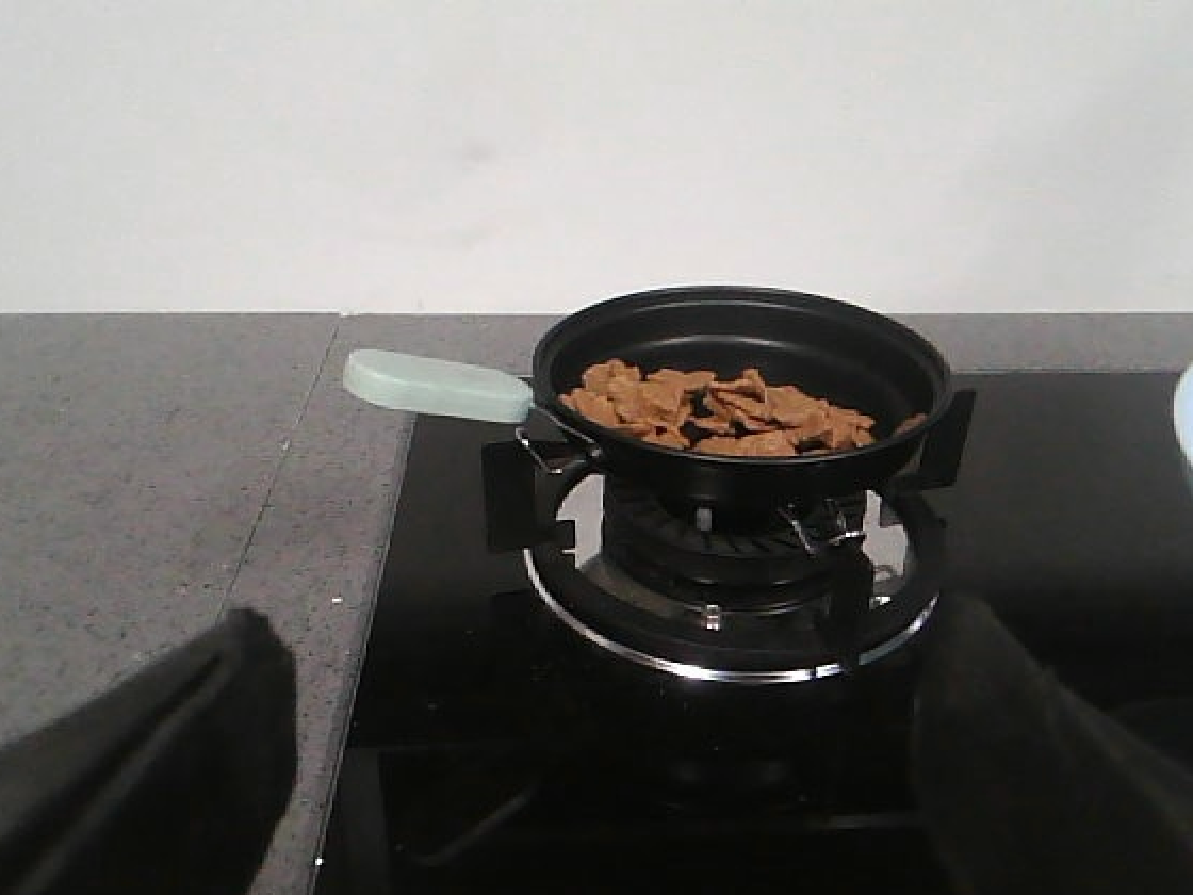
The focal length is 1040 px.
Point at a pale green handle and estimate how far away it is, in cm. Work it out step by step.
Position in the image: (399, 382)
Edge pixels: (343, 372), (530, 402)
Apparent size = √((530 - 343)² + (402 - 372)²) = 189 px
Real size ≈ 6.2 cm
Depth = focal length × real size / apparent size = 1040 × 6.2 / 189 = 34.1 cm
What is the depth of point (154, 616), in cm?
41.3
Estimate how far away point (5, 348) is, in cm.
61.4
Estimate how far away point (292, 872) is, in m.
0.31
